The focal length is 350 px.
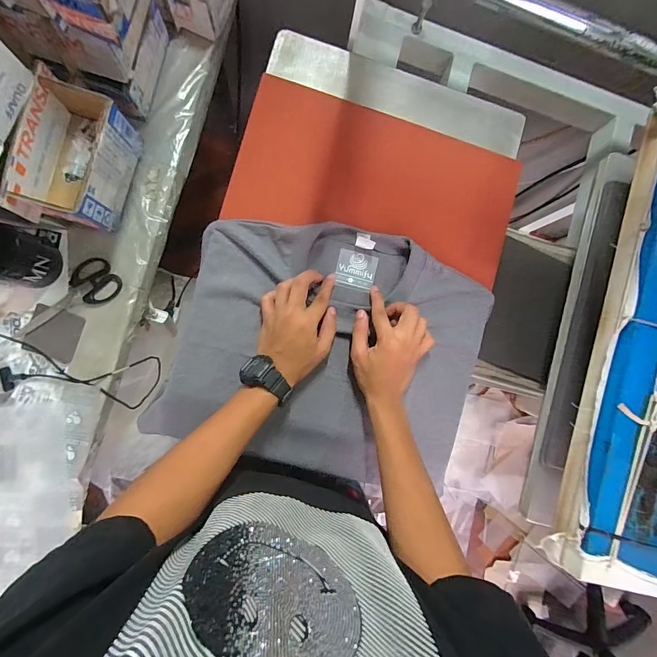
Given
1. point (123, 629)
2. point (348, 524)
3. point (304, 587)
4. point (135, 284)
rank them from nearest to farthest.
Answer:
point (123, 629) < point (304, 587) < point (348, 524) < point (135, 284)

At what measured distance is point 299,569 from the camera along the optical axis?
281 millimetres

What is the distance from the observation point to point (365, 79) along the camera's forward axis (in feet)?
1.72

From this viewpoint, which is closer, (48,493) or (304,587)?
(304,587)

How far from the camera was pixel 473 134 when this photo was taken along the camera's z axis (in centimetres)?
53.6

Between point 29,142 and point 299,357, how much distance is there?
1.433ft

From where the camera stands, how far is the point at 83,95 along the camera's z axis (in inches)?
17.59

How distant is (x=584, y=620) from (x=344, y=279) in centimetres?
182.0

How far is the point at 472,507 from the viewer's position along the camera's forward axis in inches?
55.63

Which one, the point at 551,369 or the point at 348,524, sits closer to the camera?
the point at 348,524

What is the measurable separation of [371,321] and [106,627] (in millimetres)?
373

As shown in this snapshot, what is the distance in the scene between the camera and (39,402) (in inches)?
22.18

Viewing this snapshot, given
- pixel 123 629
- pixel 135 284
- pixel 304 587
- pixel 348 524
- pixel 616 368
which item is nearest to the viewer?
pixel 123 629

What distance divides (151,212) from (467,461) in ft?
4.61

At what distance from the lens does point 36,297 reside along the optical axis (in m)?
0.57

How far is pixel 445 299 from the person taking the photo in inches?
19.49

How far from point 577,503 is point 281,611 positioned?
372mm

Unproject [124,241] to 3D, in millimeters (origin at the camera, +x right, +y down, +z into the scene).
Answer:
(-338, -145, 583)

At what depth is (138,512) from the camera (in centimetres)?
30.4

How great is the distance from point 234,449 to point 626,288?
0.51 metres

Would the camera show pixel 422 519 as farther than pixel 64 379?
No

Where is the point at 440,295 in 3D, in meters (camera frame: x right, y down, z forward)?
(0.157, -0.046, 0.494)

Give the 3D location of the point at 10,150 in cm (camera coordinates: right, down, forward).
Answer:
(-38.6, -21.6, 42.6)
